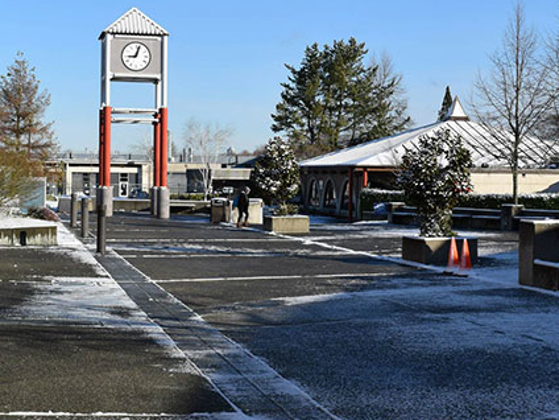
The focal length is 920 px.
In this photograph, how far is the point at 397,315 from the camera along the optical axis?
10587 mm

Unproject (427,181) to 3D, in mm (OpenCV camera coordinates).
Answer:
(2994, -574, 18373)

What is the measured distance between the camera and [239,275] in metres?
15.0

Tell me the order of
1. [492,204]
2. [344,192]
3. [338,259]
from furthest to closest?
[344,192]
[492,204]
[338,259]

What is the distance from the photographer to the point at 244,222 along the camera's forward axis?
31378mm

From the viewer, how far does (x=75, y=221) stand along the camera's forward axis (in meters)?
30.8

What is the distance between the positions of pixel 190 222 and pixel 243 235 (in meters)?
8.43

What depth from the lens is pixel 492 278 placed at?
1493cm

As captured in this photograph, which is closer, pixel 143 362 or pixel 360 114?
pixel 143 362

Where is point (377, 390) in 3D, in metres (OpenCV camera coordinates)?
(0.73, 1.33, 6.77)

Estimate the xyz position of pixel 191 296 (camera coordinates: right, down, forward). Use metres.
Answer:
(-1.15, 1.14, 12.29)

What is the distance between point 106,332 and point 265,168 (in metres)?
22.3

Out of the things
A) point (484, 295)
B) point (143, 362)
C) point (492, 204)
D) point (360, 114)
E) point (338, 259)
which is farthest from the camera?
point (360, 114)

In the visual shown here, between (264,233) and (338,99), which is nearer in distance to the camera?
(264,233)

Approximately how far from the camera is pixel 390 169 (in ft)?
129

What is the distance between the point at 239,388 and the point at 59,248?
12920mm

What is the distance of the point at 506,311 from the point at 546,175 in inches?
1275

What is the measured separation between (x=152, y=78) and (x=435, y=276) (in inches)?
1001

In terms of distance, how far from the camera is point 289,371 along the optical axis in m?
7.47

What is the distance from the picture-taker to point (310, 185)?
4858 cm

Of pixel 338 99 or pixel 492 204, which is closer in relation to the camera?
pixel 492 204

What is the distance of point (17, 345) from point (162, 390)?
2.03 m

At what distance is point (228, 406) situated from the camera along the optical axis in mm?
6161
